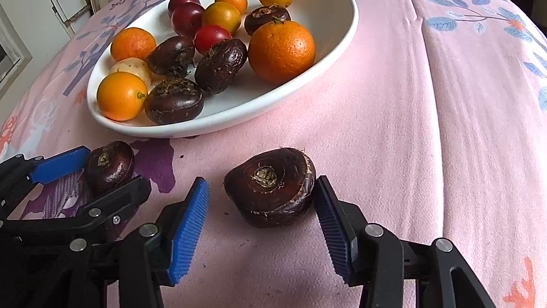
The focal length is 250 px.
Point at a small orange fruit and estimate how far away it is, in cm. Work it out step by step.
Location: (281, 48)
Edge pixels: (251, 66), (310, 33)
Apparent size = √((310 − 251)² + (66 − 33)²) = 68 px
True size ≈ 4.3 cm
Depth = focal length × true size / apparent size = 250 × 4.3 / 68 = 15.8 cm
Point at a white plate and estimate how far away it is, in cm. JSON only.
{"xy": [322, 6], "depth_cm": 22.0}
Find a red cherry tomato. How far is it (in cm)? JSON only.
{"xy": [211, 34], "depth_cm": 19.3}
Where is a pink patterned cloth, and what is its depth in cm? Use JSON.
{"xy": [448, 120], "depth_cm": 12.7}
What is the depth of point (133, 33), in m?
0.20
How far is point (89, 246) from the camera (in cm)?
6.2
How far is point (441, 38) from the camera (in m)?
0.17
